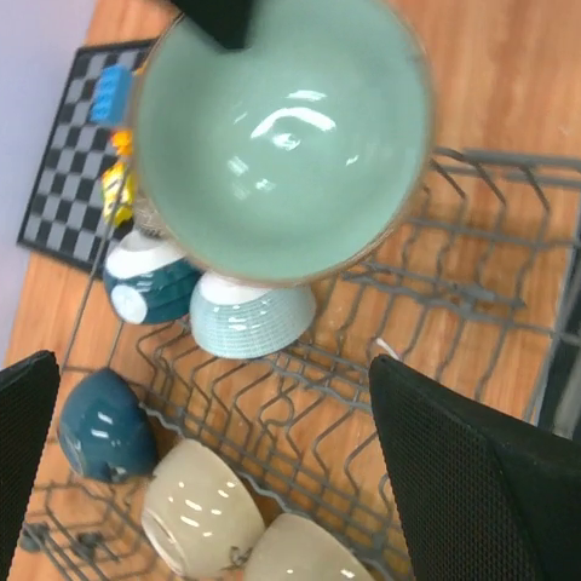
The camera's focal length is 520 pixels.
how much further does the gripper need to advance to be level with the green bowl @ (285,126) Approx. 12.5 centimeters.
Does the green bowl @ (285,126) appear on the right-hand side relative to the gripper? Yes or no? Yes.
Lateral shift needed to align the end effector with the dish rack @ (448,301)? Right by 17.3 centimeters.
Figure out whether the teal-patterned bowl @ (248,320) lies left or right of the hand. Right.
